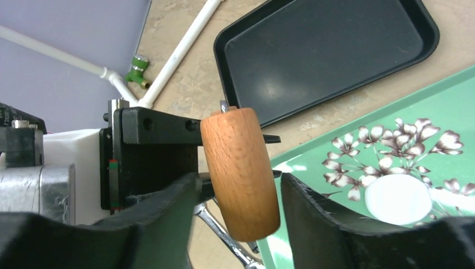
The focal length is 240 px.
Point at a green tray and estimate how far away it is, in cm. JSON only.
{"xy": [421, 141], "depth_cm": 33.4}
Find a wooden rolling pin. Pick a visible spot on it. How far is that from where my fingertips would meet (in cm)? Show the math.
Where the fingertips would meet: pixel (238, 181), depth ≈ 14.8 cm
Wooden rolling pin: pixel (238, 161), depth ≈ 11.6 cm
Ahead = object depth − fingertip depth = 11.6 − 14.8 = -3.2 cm
Right of the fingertips ≈ 0.0 cm
Down from the fingertips ≈ -1.5 cm
Straight-line distance = √(ahead² + right² + down²) = √((-3.2)² + 0.0² + (-1.5)²) = 3.5 cm
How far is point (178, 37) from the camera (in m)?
0.620
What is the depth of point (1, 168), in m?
0.091
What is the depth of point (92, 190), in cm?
13.5
